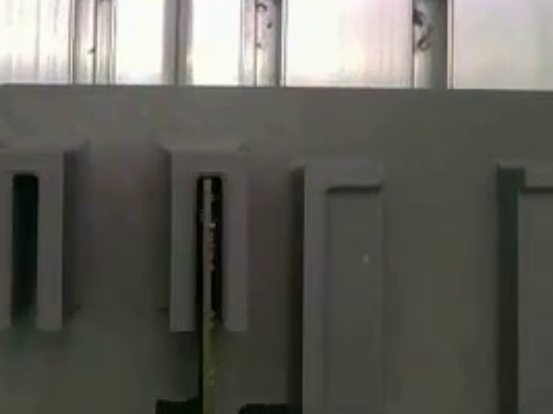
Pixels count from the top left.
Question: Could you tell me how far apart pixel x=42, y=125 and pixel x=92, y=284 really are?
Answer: approximately 3.7cm

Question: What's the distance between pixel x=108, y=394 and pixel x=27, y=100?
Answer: approximately 6.8cm

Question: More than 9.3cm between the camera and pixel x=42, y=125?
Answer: yes

